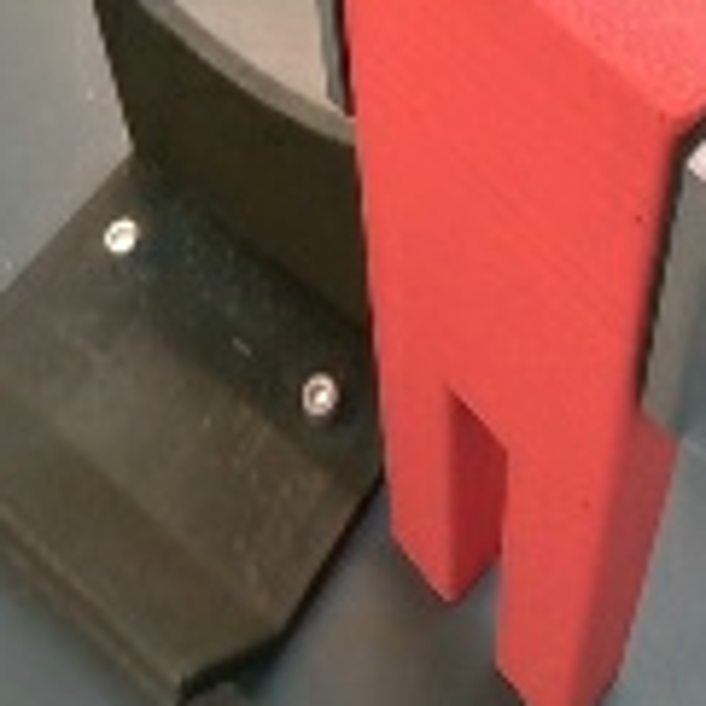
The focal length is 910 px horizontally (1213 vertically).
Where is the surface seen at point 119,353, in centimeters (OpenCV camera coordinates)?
(-6.5, 0.0, 27.1)

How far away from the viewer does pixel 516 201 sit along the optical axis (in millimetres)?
135

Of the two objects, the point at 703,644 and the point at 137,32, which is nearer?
the point at 703,644

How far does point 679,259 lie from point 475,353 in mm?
57

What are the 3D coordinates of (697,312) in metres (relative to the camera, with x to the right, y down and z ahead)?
(0.046, -0.004, 0.116)

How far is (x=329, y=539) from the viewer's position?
0.788 ft

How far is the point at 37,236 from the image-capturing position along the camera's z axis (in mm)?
303

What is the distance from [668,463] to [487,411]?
0.116ft

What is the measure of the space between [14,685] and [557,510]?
145 millimetres

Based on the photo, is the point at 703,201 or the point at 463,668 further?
the point at 463,668

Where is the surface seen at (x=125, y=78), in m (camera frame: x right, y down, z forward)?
(-0.066, -0.061, 0.283)

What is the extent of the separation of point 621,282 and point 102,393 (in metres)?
0.178

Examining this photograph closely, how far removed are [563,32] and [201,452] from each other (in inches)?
6.52

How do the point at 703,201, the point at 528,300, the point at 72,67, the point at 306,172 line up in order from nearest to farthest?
the point at 703,201
the point at 528,300
the point at 306,172
the point at 72,67

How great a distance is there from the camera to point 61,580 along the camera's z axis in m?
0.208

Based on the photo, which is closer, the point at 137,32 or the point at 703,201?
the point at 703,201

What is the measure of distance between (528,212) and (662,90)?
33 mm

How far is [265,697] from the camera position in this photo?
0.229 metres

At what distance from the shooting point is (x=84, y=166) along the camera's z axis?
1.033 feet

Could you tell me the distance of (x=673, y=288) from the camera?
119 mm

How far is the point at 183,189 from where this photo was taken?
29.7cm

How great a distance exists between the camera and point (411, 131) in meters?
0.150

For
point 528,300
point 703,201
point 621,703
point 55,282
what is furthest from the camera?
point 55,282
